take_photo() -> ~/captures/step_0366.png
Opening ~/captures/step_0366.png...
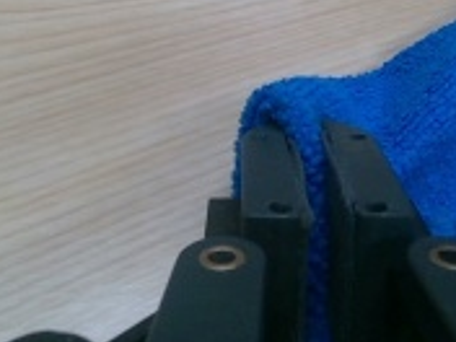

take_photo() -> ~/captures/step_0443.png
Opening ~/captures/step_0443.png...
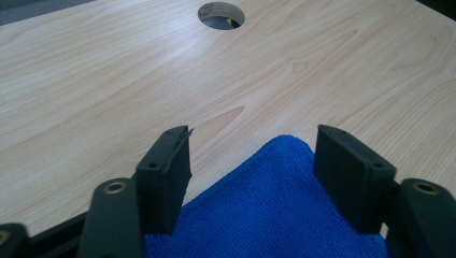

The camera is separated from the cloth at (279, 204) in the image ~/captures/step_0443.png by 14 cm.
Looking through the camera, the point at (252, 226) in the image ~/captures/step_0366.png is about 8 cm away.
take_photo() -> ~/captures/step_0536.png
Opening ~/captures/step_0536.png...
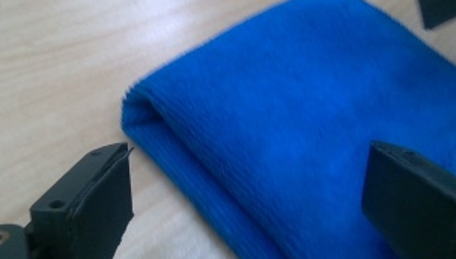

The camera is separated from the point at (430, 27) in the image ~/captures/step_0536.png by 17 cm.
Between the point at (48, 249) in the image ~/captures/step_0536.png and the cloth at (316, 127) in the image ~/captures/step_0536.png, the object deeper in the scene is the cloth at (316, 127) in the image ~/captures/step_0536.png.
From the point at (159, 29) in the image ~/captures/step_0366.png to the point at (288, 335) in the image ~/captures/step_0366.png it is 9 cm.
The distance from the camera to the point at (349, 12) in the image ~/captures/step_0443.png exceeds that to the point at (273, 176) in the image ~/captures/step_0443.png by 13 cm.
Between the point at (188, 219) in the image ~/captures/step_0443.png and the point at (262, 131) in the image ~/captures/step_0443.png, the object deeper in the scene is the point at (262, 131) in the image ~/captures/step_0443.png.
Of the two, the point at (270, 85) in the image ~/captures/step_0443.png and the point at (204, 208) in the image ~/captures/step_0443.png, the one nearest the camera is the point at (204, 208) in the image ~/captures/step_0443.png.
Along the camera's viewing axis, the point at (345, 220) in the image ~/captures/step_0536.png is 12 cm out.
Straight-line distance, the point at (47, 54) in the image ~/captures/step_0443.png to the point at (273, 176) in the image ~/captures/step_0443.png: 20 cm.
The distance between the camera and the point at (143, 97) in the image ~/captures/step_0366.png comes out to 14 cm.
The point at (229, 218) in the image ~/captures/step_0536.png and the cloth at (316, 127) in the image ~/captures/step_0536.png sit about 6 cm from each other.
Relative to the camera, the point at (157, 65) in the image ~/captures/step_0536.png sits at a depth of 19 cm.
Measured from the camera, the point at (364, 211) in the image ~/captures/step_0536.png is 10 cm away.
